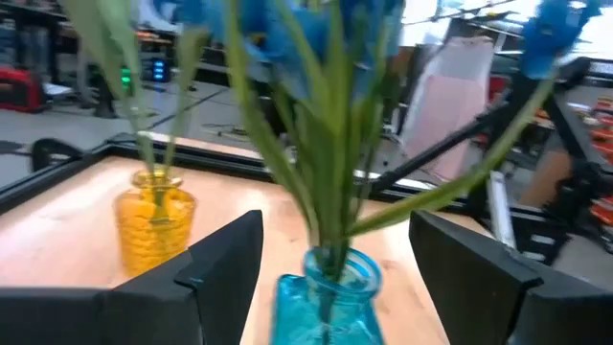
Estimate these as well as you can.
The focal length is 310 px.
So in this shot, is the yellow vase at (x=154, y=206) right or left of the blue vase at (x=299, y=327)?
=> Left
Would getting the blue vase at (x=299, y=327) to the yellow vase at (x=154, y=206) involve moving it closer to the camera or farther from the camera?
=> Farther
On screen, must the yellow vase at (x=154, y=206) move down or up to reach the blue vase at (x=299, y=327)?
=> Down
